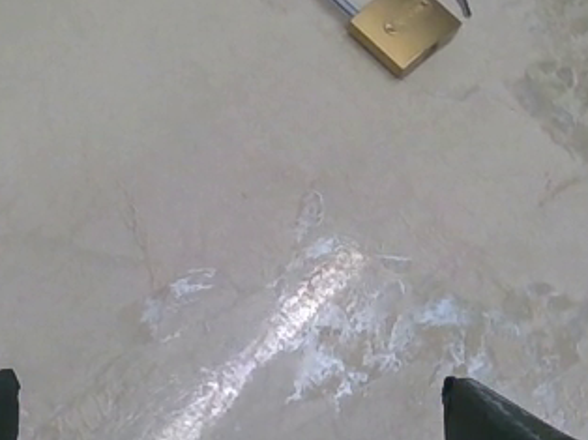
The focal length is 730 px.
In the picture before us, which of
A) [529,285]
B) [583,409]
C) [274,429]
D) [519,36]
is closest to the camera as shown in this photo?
[274,429]

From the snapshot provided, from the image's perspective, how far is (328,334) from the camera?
0.37 m

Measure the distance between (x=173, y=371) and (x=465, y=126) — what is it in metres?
0.23

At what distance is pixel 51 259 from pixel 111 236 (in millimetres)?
32

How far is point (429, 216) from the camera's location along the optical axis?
0.41 metres

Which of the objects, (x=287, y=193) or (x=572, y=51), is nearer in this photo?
(x=287, y=193)

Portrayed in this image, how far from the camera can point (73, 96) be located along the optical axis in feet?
1.32

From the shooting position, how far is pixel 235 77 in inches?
16.77

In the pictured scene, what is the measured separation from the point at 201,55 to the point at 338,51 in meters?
0.08

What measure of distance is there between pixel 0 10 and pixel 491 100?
292mm

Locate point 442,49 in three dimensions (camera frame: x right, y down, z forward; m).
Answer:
(0.092, -0.105, 0.463)

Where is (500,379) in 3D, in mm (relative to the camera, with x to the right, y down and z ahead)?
(107, 82, 375)

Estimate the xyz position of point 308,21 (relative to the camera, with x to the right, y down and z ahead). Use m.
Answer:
(0.008, -0.120, 0.453)

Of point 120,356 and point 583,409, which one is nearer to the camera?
point 120,356

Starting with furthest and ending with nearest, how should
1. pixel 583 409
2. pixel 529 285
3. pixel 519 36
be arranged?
pixel 519 36
pixel 529 285
pixel 583 409

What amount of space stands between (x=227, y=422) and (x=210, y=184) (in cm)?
12.7

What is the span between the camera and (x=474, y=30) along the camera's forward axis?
1.555 feet

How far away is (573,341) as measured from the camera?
0.39 m

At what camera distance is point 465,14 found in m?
0.48

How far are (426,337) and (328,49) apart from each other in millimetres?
183

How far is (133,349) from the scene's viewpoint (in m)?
0.35

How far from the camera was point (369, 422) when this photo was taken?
35.2 centimetres

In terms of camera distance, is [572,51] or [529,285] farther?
[572,51]
